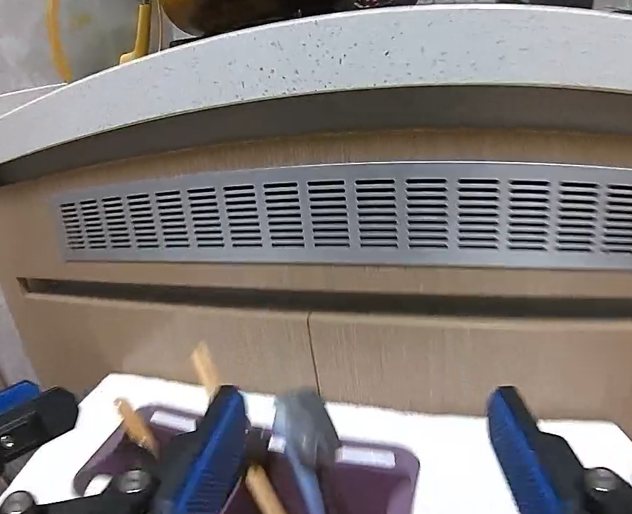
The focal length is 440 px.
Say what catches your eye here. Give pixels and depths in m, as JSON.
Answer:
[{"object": "metal spatula", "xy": [309, 463], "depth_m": 0.214}]

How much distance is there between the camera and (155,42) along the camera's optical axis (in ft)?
2.263

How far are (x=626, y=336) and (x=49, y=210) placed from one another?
1.975ft

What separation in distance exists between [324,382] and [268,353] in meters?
0.061

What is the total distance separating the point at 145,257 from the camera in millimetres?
414

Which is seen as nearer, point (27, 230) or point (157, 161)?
point (157, 161)

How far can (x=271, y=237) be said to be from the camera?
36.0 cm

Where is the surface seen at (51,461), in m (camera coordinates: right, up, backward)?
(-0.276, -0.199, -0.350)

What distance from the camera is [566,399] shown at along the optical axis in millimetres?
328

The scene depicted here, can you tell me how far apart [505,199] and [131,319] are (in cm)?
40.0

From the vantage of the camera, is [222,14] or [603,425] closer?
[603,425]

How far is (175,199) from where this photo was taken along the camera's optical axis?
376mm

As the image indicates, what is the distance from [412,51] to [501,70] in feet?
0.189

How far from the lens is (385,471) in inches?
8.09

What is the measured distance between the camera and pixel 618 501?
0.202ft

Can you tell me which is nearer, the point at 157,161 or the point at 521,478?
the point at 521,478

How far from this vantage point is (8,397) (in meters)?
0.183

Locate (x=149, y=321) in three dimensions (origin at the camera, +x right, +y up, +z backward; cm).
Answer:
(-18.3, -6.8, -45.1)
